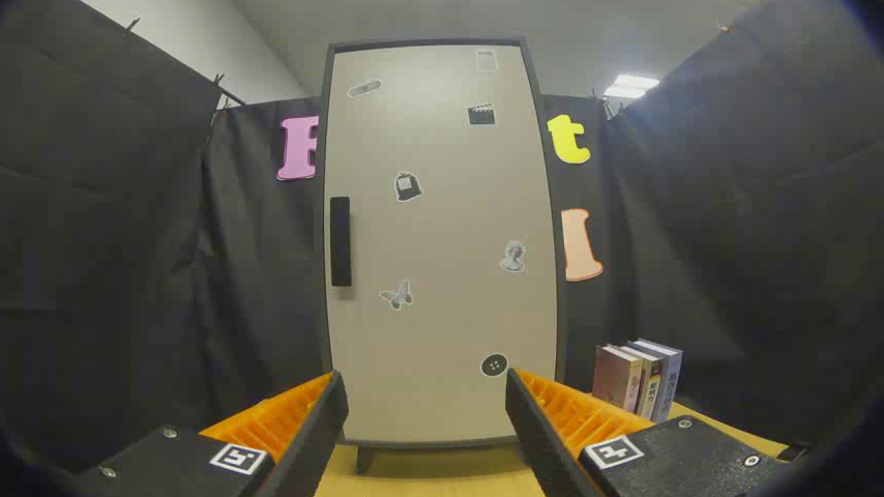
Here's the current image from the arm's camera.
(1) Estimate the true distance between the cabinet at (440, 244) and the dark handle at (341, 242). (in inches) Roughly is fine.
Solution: 6 inches
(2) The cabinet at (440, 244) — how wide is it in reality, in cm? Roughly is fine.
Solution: 34 centimeters
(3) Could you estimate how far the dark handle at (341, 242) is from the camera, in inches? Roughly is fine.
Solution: 19 inches
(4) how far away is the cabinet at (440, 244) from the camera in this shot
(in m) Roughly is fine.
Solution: 0.48 meters
